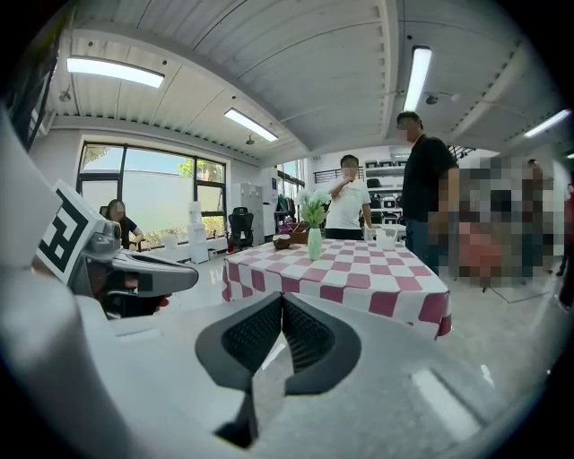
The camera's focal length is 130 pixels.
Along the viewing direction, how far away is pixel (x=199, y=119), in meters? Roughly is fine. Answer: 1.9 meters.
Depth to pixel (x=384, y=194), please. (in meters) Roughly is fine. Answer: 2.6 meters.
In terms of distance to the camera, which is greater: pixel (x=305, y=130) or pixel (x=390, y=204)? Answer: Pixel (x=305, y=130).
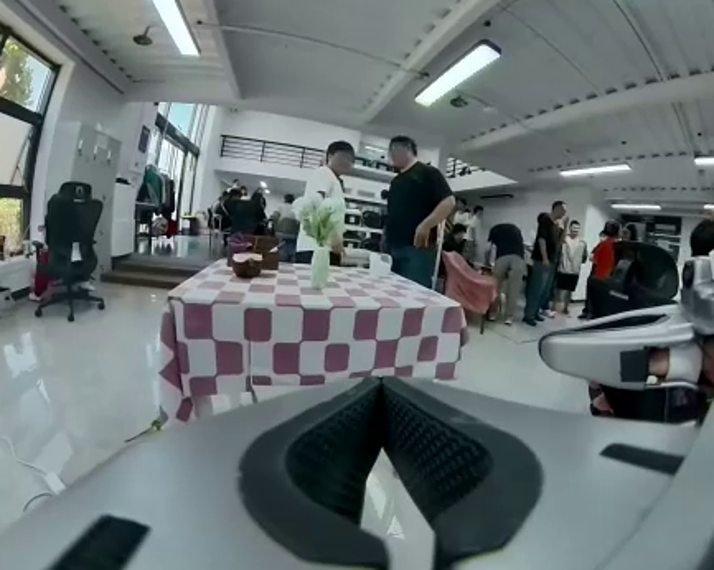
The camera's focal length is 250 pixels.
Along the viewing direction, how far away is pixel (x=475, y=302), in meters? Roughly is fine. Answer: 2.7 meters.
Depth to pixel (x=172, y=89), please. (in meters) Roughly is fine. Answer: 2.5 meters.
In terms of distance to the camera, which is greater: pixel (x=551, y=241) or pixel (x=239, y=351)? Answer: Pixel (x=551, y=241).
